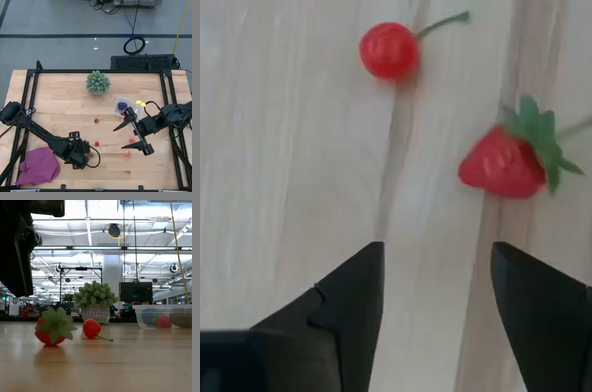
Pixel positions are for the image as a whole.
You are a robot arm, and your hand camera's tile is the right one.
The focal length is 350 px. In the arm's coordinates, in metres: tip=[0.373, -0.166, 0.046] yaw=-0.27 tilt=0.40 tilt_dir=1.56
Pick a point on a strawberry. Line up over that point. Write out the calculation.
Strawberry: pixel (509, 163)
Spot straight below the gripper: (443, 244)
Error right in the image ≈ 0.029 m
Error up in the image ≈ 0.035 m
Image right, in the arm's axes = (cos(yaw), sin(yaw)) = (cos(-0.27), sin(-0.27)) = (0.964, -0.267)
Image up, in the arm's axes = (-sin(yaw), cos(yaw)) = (0.267, 0.964)
Move = error right × image right + error up × image up = 0.029 × (0.964, -0.267) + 0.035 × (0.267, 0.964) = (0.037, 0.026) m
Goal = tip + move = (0.373, -0.166) + (0.037, 0.026) = (0.410, -0.140) m
Length of the move = √(0.037² + 0.026²) = 0.045 m
Lined up already (within 0.02 m)? 0.045 ≥ 0.02, so no
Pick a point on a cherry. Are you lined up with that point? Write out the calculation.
Cherry: pixel (389, 50)
Spot straight below the gripper: (443, 244)
Error right in the image ≈ -0.021 m
Error up in the image ≈ 0.082 m
Image right, in the arm's axes = (cos(yaw), sin(yaw)) = (cos(-0.27), sin(-0.27)) = (0.964, -0.267)
Image up, in the arm's axes = (-sin(yaw), cos(yaw)) = (0.267, 0.964)
Move = error right × image right + error up × image up = -0.021 × (0.964, -0.267) + 0.082 × (0.267, 0.964) = (0.002, 0.085) m
Goal = tip + move = (0.373, -0.166) + (0.002, 0.085) = (0.375, -0.081) m
Length of the move = √(0.002² + 0.085²) = 0.085 m
Lined up (within 0.02 m)? 0.085 ≥ 0.02, so no
